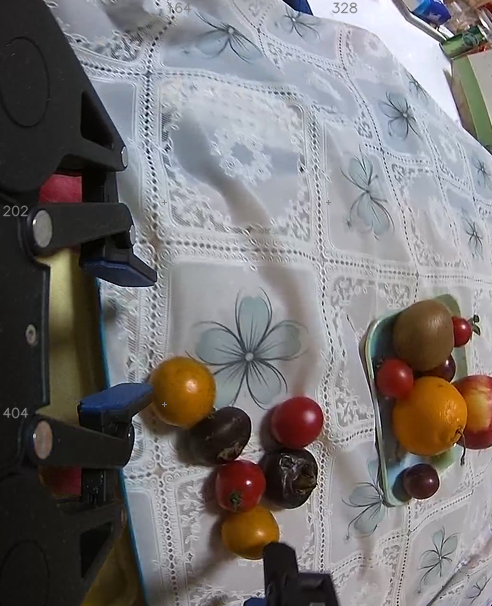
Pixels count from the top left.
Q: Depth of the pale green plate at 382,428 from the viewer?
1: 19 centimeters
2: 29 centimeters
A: 2
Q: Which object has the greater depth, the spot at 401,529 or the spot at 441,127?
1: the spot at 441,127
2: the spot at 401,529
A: 1
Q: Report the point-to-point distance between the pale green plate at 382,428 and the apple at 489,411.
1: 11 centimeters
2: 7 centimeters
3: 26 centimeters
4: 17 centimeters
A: 1
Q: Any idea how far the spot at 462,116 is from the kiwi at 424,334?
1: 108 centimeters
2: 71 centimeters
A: 2
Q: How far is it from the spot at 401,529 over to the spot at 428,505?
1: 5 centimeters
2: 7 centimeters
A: 1
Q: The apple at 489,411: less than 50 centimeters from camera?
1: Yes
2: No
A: 1
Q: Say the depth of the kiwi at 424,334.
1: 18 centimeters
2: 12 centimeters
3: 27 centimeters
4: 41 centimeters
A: 3
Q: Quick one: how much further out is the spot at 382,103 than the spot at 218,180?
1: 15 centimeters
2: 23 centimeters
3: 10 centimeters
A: 1
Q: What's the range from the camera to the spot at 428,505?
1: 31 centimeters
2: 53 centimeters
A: 1
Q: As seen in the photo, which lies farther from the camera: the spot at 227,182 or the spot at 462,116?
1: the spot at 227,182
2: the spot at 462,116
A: 2
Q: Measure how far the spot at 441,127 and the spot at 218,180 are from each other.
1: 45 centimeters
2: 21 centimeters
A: 1
